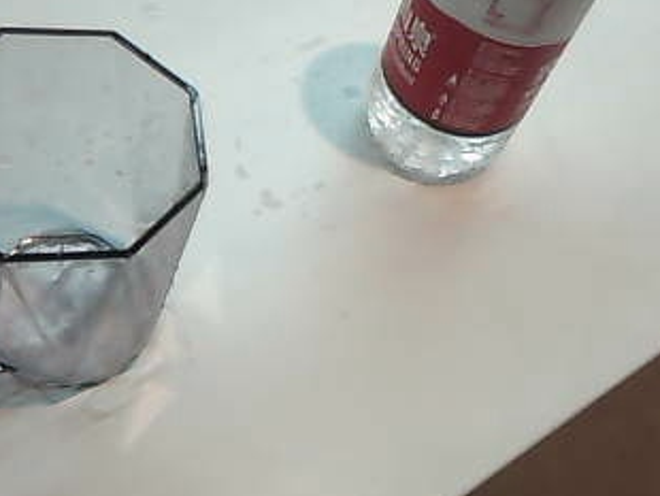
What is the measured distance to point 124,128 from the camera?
310 mm

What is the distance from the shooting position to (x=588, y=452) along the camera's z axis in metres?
0.362

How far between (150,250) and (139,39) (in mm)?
182

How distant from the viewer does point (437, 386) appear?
0.361 m

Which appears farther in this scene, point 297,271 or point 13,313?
point 297,271

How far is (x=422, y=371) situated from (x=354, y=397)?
2.9 cm

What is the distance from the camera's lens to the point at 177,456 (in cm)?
32.6

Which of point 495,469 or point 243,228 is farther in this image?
point 243,228

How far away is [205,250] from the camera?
369mm

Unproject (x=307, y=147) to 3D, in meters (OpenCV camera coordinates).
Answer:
(-0.009, -0.042, 0.405)

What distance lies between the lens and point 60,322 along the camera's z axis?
0.281 m

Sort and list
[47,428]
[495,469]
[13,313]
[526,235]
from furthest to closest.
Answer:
[526,235] → [495,469] → [47,428] → [13,313]

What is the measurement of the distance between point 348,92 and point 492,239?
9.2cm

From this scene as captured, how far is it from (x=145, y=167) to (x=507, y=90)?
0.135 m

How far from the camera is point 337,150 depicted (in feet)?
1.337

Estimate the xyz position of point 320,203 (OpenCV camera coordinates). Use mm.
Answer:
(-4, -18, 392)

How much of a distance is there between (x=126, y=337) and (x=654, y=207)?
0.814ft

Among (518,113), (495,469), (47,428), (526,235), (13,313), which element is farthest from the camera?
(526,235)

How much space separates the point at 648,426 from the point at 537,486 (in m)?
0.056

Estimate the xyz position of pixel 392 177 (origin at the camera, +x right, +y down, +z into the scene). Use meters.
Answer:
(0.027, -0.030, 0.407)

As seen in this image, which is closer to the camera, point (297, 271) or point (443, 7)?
point (443, 7)

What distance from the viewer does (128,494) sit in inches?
12.48

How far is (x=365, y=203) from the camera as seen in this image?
397mm
